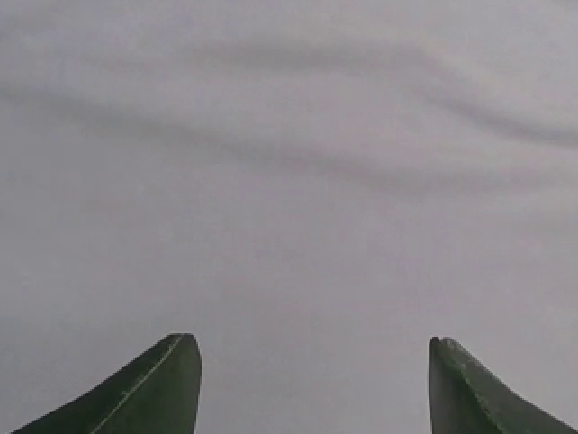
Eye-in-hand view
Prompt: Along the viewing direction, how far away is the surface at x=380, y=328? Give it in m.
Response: 0.333

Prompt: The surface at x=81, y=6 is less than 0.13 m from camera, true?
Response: No.

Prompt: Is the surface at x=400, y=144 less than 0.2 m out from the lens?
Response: No.

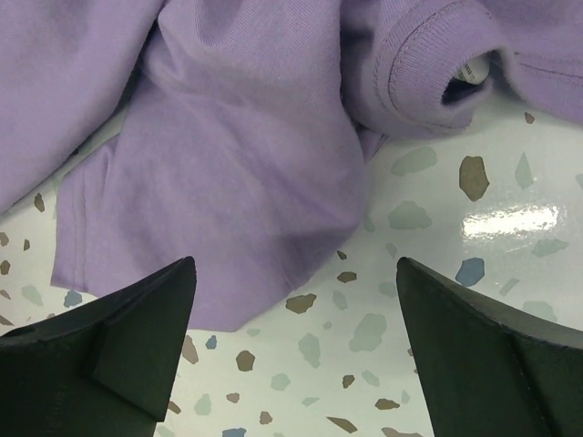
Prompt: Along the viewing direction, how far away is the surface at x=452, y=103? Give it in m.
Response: 0.121

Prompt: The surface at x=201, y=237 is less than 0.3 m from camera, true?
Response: Yes.

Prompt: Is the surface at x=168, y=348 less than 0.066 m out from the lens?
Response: No.

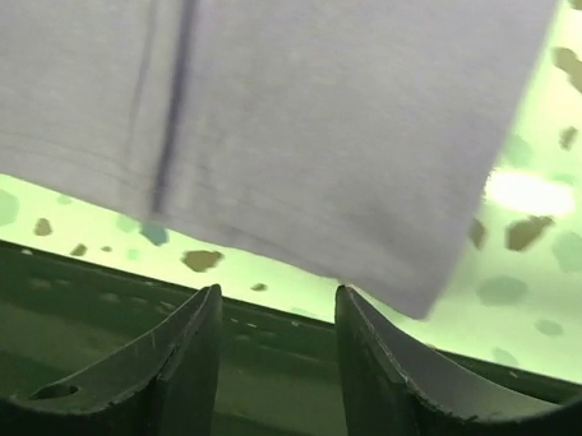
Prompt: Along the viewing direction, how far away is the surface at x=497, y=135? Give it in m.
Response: 0.192

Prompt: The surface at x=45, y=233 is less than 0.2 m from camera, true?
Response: No.

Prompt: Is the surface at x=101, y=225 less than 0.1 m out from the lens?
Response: No.

